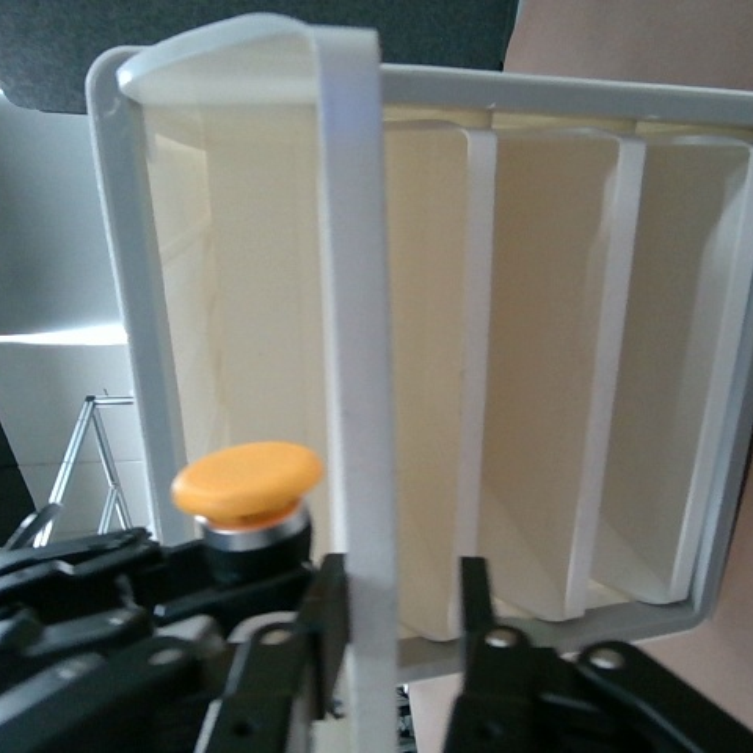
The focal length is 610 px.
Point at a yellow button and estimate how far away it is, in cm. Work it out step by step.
Location: (243, 485)
Edge pixels: (173, 493), (318, 478)
Apparent size = √((318 - 173)² + (493 - 478)²) = 146 px
True size ≈ 4.4 cm
Depth = focal length × true size / apparent size = 610 × 4.4 / 146 = 18.4 cm
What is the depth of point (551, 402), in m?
0.310
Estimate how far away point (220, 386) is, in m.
0.287
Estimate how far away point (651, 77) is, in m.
0.391
